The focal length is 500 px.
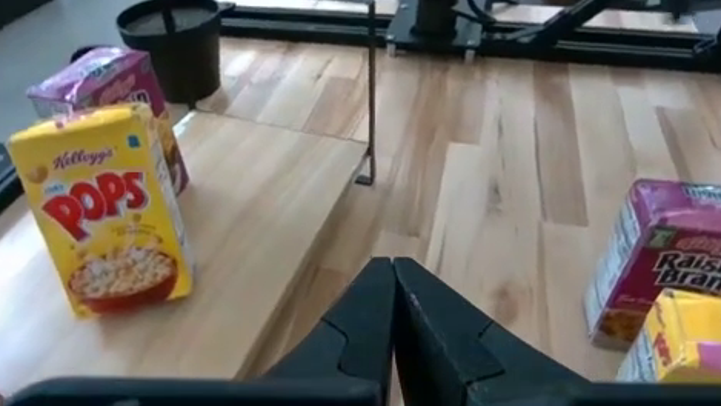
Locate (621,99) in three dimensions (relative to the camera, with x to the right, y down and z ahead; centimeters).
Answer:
(30.8, -12.3, 58.9)

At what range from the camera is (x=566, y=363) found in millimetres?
346

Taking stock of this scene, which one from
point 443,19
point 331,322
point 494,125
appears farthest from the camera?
point 443,19

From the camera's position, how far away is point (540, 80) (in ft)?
2.06

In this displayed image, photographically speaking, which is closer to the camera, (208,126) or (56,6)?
(208,126)

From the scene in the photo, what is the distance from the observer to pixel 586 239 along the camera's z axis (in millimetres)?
430

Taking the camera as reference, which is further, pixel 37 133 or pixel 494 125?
pixel 494 125

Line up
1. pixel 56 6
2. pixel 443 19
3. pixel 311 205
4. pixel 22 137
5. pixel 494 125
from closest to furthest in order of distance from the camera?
pixel 22 137 → pixel 311 205 → pixel 494 125 → pixel 443 19 → pixel 56 6

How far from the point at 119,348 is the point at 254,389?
32.1 cm

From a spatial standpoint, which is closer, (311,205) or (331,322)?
(331,322)

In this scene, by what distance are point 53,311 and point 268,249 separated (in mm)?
151

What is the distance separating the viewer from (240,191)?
0.42 m

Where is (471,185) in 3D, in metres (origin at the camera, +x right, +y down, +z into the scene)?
(0.107, -0.017, 0.485)

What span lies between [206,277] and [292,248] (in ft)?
0.21

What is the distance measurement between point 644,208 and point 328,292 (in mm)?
228

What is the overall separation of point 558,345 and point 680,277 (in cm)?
9.6

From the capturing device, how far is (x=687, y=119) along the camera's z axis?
555 mm

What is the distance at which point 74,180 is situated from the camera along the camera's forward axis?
0.926ft

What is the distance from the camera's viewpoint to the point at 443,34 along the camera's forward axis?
67.7 cm

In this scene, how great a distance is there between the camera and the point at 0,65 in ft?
8.55

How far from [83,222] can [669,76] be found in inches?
26.36

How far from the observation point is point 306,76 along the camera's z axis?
0.66 metres

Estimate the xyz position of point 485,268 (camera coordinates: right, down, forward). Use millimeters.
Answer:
(102, 53, 410)
